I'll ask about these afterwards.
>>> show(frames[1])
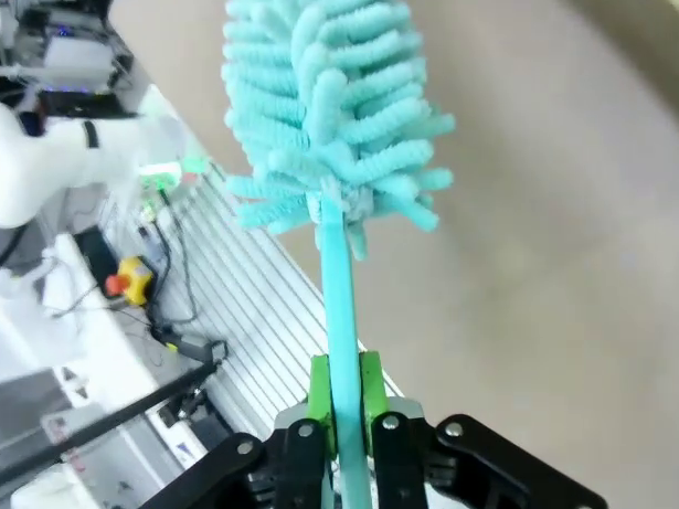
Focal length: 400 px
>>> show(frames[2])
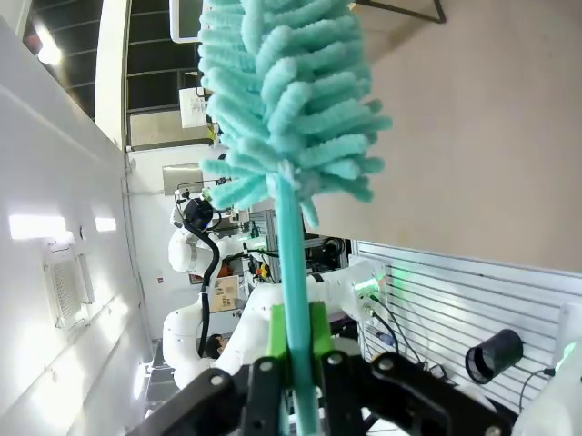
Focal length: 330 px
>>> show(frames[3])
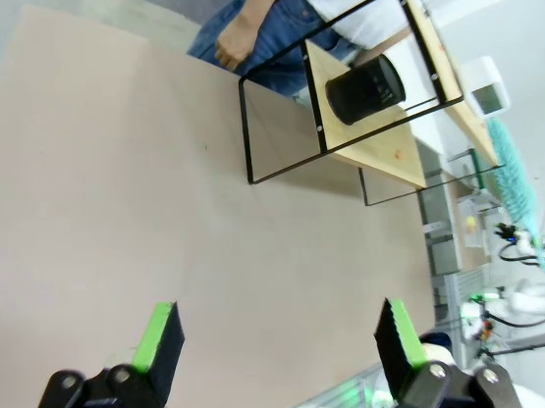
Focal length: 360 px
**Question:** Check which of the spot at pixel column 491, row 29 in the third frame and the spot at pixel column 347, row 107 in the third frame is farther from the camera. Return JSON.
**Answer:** {"value": "spot at pixel column 491, row 29 in the third frame"}

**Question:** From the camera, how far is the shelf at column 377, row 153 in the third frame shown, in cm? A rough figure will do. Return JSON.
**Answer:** {"value_cm": 61}

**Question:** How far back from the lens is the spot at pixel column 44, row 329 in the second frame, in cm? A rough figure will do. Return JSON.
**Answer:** {"value_cm": 201}

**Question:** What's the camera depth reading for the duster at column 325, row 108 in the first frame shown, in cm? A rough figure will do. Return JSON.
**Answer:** {"value_cm": 11}

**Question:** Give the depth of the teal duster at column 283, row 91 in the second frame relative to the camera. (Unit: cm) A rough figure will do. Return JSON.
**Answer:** {"value_cm": 11}

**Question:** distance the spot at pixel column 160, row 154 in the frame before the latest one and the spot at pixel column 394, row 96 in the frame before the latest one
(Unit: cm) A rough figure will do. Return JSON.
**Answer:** {"value_cm": 635}

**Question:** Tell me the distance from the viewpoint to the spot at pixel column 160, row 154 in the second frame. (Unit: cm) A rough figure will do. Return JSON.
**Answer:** {"value_cm": 616}

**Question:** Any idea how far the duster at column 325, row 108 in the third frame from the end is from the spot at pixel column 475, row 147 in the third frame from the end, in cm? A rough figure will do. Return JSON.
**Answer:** {"value_cm": 27}

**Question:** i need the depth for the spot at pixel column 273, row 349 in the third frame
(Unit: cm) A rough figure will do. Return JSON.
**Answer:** {"value_cm": 54}

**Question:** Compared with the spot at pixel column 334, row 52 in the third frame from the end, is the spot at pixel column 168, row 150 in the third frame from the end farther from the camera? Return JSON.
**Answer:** {"value": true}

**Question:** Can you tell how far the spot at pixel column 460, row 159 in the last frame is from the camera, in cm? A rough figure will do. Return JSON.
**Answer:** {"value_cm": 232}

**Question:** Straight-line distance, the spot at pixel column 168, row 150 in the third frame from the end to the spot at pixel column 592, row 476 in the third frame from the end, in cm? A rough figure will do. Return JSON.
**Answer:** {"value_cm": 82}

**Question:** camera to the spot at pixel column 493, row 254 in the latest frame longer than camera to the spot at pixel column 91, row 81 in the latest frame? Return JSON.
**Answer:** {"value": true}

